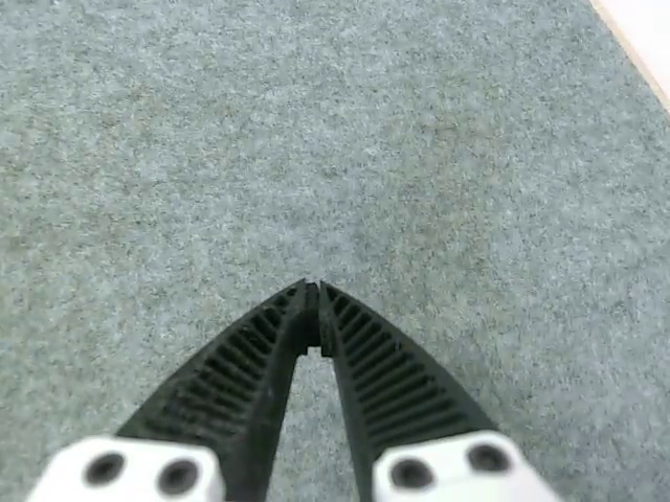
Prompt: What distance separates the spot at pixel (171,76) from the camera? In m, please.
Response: 0.242 metres.

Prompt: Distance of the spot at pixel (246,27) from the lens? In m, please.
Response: 0.259 metres.

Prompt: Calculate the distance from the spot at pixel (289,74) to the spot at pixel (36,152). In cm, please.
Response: 12.8 centimetres.

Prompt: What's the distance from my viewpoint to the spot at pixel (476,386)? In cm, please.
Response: 21.4 centimetres.

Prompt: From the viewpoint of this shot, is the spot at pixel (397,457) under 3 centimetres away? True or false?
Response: False.

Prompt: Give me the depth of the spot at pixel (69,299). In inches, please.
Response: 7.9 inches.

